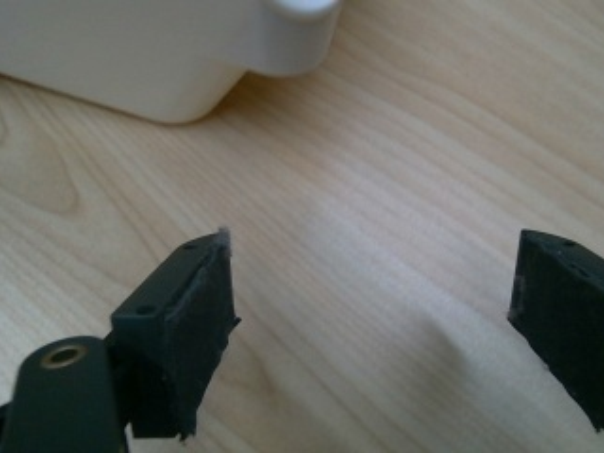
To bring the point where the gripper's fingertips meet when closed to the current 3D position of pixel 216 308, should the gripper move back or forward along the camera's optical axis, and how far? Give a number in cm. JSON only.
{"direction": "back", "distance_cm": 2.7}

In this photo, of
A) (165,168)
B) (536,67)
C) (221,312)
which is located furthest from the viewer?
(536,67)

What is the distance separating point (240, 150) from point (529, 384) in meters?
0.118

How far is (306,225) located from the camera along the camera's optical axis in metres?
0.133

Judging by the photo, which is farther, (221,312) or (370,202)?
(370,202)

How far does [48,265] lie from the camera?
12.5cm

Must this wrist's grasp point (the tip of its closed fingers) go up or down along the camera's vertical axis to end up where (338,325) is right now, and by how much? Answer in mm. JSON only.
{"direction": "down", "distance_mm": 23}

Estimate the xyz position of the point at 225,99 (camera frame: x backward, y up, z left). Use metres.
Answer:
(-0.155, 0.047, 0.028)

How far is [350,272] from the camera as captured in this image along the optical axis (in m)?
0.127

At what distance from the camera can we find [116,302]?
121 millimetres

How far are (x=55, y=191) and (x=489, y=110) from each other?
159 mm

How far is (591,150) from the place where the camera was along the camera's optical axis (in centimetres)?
15.4

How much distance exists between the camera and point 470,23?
18.3 centimetres

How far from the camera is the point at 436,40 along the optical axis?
0.176 meters

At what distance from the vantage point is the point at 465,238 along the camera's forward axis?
13.4 cm

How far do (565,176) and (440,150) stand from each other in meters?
0.049

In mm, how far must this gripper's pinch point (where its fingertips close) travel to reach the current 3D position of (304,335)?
31

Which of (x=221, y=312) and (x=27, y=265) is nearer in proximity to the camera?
(x=221, y=312)

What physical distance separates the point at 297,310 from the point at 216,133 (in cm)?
7.0

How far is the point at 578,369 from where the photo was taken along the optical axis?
7.1 centimetres

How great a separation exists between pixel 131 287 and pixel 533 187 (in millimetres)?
140

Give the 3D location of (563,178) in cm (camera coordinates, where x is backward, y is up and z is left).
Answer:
(-14.7, 1.8, -9.9)

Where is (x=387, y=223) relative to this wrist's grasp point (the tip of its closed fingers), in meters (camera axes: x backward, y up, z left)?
(-0.024, 0.007, -0.010)

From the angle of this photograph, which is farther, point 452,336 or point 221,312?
point 452,336

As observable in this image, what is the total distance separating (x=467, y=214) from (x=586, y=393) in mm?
77

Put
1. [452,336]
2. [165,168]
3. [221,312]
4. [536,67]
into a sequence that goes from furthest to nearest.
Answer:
1. [536,67]
2. [165,168]
3. [452,336]
4. [221,312]

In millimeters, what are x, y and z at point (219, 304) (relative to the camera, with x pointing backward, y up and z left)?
(-87, -16, 17)
